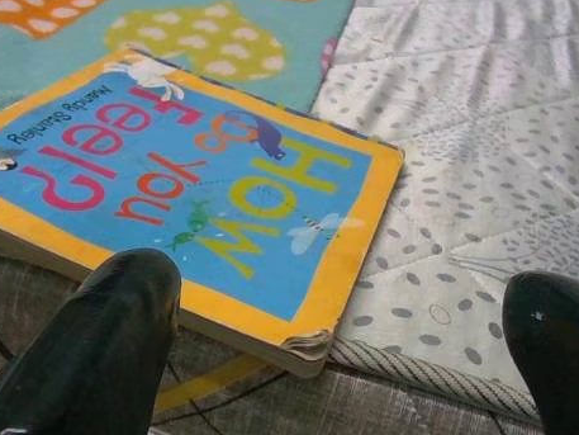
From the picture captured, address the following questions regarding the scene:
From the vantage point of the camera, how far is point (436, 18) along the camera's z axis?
483mm

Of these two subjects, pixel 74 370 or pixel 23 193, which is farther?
pixel 23 193

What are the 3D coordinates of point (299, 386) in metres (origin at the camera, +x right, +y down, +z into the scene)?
(0.004, 0.067, 0.199)

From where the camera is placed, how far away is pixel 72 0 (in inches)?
16.88

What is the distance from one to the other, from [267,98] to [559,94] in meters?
0.224

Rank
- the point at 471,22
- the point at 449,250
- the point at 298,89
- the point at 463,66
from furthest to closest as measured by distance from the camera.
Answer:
the point at 471,22
the point at 463,66
the point at 298,89
the point at 449,250

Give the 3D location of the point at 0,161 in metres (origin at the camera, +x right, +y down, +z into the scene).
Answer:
(-0.127, -0.024, 0.233)

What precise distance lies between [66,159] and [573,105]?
34.3cm

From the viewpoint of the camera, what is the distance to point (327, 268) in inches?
8.62

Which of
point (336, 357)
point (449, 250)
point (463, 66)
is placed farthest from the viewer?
point (463, 66)

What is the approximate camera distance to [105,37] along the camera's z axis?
38.2cm

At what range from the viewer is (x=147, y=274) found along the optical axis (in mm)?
88

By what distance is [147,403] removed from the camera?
0.081 m

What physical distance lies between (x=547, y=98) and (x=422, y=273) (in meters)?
0.226

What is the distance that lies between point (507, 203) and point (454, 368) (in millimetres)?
121

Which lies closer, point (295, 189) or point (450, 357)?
point (450, 357)

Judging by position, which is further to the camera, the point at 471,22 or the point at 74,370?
the point at 471,22

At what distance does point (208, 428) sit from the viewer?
217 mm

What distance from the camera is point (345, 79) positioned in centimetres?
37.7

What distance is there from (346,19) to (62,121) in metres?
0.279

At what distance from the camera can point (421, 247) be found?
251 mm

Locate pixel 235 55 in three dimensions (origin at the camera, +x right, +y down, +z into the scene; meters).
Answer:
(-0.039, -0.117, 0.382)
